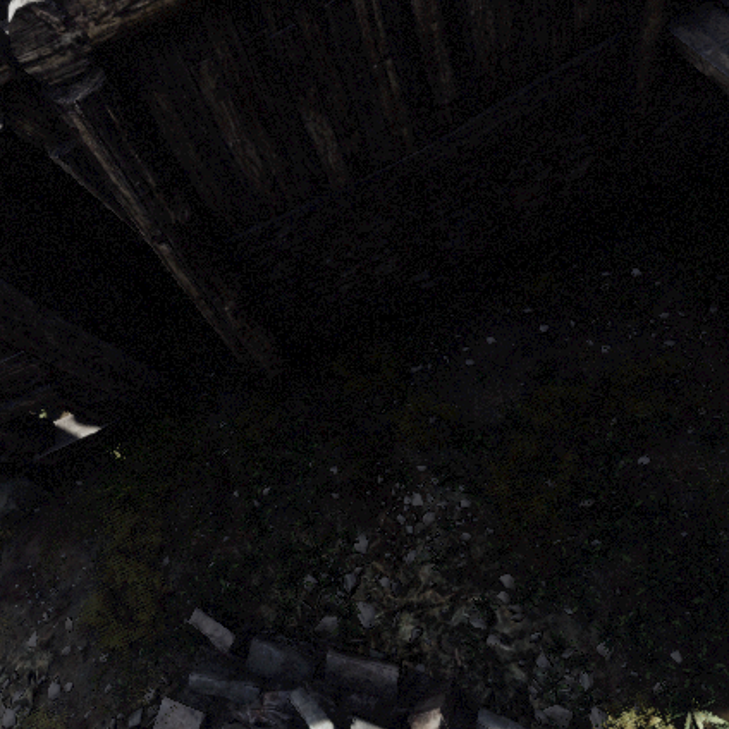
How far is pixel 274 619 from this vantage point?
19.5 feet

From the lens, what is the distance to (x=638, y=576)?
17.3ft

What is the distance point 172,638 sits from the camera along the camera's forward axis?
611cm

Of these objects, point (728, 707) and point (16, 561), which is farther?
point (16, 561)

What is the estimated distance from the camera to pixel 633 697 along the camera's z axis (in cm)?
487

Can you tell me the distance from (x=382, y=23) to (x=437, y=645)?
5.63 metres

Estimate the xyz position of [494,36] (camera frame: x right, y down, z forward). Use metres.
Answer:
(1.15, -2.97, 4.97)

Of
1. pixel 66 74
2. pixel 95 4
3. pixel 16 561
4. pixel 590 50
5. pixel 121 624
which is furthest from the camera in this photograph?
pixel 16 561

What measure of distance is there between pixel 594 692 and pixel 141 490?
5520 mm

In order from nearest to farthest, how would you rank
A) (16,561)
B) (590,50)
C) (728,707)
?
(728,707) → (590,50) → (16,561)

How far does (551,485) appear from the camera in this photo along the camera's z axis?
19.3ft

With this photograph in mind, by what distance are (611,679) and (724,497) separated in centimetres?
202

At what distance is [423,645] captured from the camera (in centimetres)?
542

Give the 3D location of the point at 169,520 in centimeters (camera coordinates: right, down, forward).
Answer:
(-250, 196, 688)

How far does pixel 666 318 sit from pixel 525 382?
1764mm

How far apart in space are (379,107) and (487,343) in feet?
10.4

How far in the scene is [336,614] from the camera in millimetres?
5796

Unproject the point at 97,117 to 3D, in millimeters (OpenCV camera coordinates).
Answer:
(-2121, -1951, 4133)

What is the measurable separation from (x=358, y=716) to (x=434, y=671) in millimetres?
826

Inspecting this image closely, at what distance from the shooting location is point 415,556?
231 inches

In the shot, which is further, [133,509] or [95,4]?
[133,509]

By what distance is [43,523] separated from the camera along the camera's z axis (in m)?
7.33
